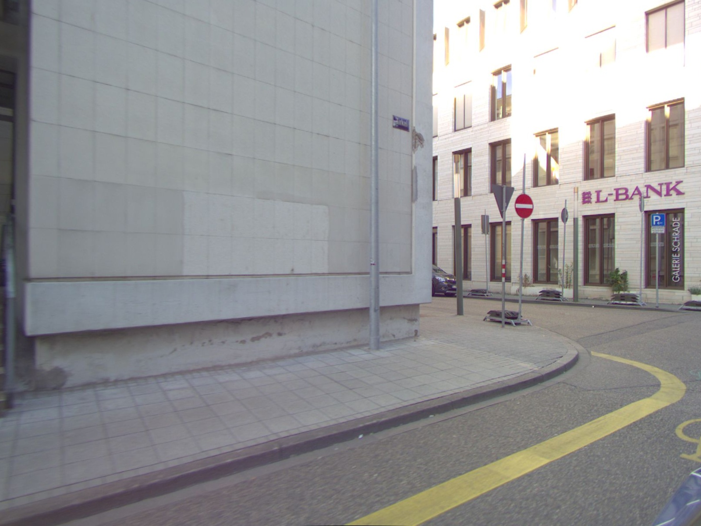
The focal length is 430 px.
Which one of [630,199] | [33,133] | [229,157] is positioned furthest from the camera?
[630,199]

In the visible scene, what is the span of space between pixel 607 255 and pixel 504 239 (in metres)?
5.16

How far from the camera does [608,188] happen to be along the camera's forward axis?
1827 centimetres

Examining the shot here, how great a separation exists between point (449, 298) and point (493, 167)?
8693mm

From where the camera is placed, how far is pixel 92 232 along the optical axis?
4615 millimetres

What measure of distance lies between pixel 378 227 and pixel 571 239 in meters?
15.8

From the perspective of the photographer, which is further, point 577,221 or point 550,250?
point 550,250

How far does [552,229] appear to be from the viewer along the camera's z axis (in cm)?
2205

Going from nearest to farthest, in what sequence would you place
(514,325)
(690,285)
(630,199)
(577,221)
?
1. (514,325)
2. (690,285)
3. (630,199)
4. (577,221)

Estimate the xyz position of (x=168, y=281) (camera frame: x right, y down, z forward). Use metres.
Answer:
(-2.12, 0.21, 5.08)

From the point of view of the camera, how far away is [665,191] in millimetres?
16645

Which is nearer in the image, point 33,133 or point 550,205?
point 33,133

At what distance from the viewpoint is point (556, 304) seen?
50.9 ft

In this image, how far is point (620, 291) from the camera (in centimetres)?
1756

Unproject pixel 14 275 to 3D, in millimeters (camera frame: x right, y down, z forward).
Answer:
(-3113, 112, 4077)

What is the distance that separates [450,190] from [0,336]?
74.7 feet

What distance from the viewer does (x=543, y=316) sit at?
39.8 feet

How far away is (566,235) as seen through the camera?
19512 millimetres

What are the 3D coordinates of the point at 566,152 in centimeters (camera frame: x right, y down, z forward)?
(983, -485, 1961)

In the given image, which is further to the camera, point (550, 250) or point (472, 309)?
point (550, 250)

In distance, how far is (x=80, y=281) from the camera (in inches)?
179

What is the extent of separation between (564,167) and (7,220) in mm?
20471

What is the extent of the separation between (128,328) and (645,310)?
562 inches
